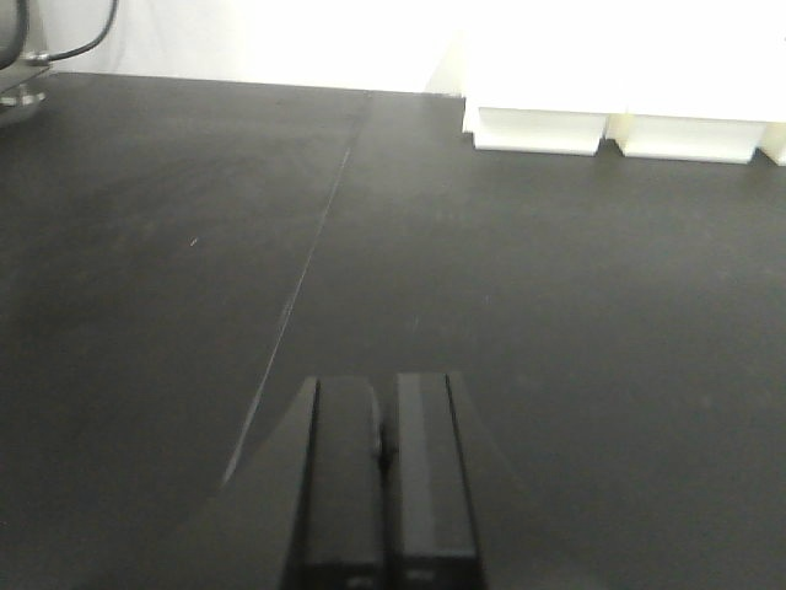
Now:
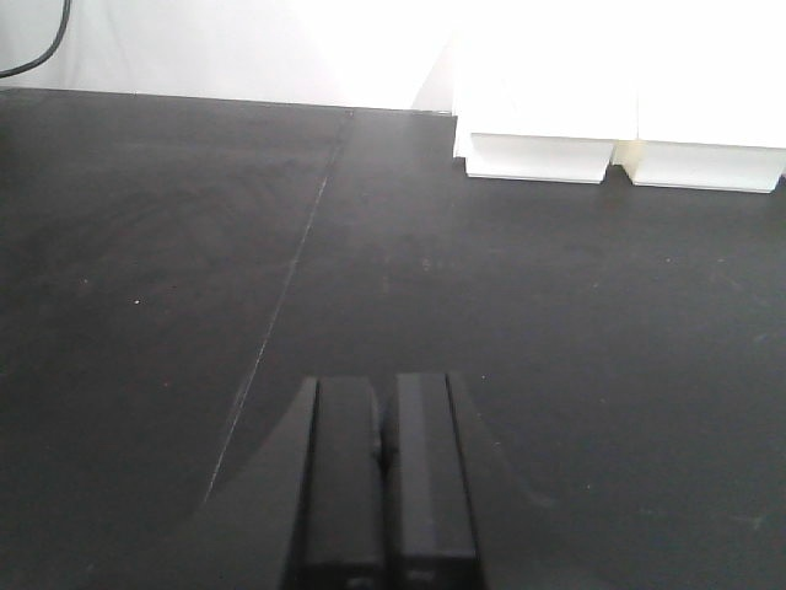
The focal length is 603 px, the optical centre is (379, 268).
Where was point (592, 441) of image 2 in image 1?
[573, 345]
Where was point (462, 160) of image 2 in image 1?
[470, 134]
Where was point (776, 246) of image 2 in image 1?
[748, 206]
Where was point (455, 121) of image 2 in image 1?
[463, 101]
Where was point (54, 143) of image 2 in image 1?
[106, 118]
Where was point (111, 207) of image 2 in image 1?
[162, 169]
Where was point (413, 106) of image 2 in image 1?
[426, 89]
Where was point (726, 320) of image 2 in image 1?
[696, 261]
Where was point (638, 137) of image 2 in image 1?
[627, 111]
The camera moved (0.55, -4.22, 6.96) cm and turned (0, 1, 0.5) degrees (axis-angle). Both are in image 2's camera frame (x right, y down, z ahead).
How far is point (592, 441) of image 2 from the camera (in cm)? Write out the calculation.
Same point in image 1: (573, 345)
Lens distortion: small
Without the rotation = (573, 345) rotated by (0, -1, -0.5) degrees = (562, 343)
Parallax in y = 343 - 441 = -98 px
Pixels from centre = 343 - 268 = 75 px
Depth = (focal length × move down - pixels from centre × move ahead) / parallax = (603 × (-4.22) - 75 × 6.96) / (-98) = (-2544.66 - 522) / (-98) = -3066.66 / (-98) = 31.3 cm
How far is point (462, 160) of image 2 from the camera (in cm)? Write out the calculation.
Same point in image 1: (470, 134)
Lens distortion: small
Without the rotation = (470, 134) rotated by (0, -1, -0.5) degrees = (458, 134)
Parallax in y = 134 - 160 = -26 px
Pixels from centre = 134 - 268 = -134 px
Depth = (focal length × move down - pixels from centre × move ahead) / parallax = (603 × (-4.22) - (-134) × 6.96) / (-26) = (-2544.66 - (-932.64)) / (-26) = -1612.02 / (-26) = 62.0 cm
